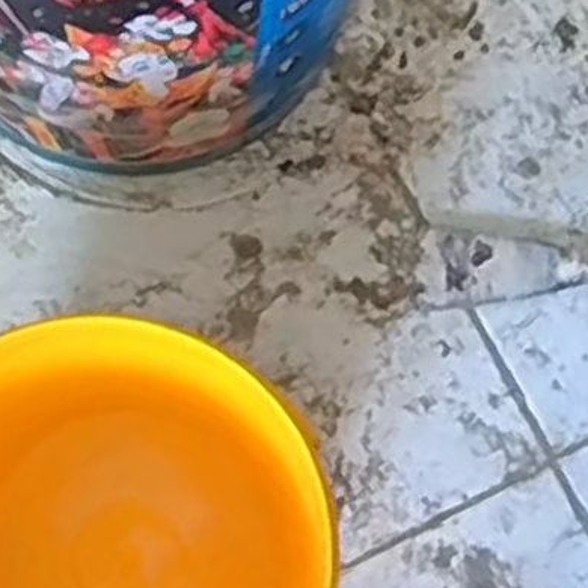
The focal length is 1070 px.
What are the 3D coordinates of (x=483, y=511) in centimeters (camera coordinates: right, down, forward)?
(10.4, 12.1, 59.6)

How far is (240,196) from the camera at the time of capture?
2.069 feet

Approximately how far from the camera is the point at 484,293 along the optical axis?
0.623 metres

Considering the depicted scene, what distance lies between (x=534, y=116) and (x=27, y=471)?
1.195 feet

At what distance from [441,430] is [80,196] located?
24.7 cm

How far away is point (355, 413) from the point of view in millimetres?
603

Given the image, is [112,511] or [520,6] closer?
[112,511]

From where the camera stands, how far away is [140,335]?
0.420 m

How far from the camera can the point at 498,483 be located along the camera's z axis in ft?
1.969

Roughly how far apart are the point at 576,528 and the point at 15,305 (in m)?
0.339

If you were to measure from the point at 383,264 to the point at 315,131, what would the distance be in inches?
3.54

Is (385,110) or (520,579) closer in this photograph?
(520,579)

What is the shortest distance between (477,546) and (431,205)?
0.646 ft

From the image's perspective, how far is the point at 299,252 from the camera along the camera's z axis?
0.624 m

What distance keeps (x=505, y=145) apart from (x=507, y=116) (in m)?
0.018

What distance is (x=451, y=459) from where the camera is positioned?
603 millimetres

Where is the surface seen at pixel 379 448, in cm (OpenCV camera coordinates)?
(4.7, 8.7, 60.0)

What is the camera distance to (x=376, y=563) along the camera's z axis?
58.1cm

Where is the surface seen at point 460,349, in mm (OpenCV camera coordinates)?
(95, 32, 618)

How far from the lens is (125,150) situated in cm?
58.1
